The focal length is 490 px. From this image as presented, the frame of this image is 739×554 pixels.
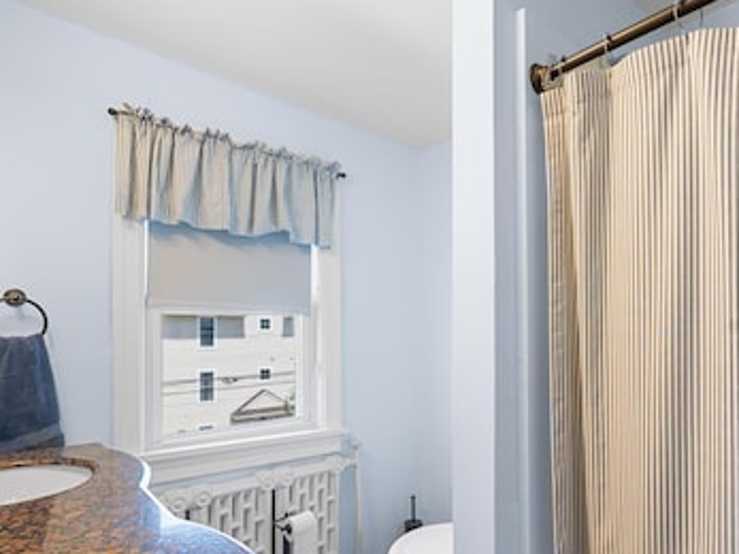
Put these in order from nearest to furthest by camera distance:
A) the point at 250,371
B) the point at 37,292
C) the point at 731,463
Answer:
1. the point at 731,463
2. the point at 37,292
3. the point at 250,371

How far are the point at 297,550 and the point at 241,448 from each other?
49cm

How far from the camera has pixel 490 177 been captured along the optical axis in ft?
3.30

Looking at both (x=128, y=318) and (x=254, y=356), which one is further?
(x=254, y=356)

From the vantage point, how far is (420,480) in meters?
2.58

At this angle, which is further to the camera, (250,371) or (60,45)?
(250,371)

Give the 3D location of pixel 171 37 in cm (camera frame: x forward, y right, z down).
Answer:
(194, -68, -83)

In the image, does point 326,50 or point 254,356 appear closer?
point 326,50

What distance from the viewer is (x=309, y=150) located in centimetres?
245

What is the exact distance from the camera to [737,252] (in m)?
0.72

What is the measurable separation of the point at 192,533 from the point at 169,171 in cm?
152

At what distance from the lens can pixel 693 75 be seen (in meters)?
0.82

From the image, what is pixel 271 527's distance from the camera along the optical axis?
2.05m

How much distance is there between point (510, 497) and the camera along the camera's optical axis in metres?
0.93

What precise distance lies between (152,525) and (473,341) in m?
0.70

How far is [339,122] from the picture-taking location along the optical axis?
2.55m

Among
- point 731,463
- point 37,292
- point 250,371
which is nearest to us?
point 731,463

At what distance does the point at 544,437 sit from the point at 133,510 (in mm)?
852

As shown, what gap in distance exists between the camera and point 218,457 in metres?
2.00

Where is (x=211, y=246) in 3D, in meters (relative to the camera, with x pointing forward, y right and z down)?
(2.17, -0.64, -0.11)

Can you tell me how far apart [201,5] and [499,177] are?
126cm

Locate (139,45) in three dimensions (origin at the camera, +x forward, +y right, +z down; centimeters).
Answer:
(204, -82, -83)

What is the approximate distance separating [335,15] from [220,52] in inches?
20.6
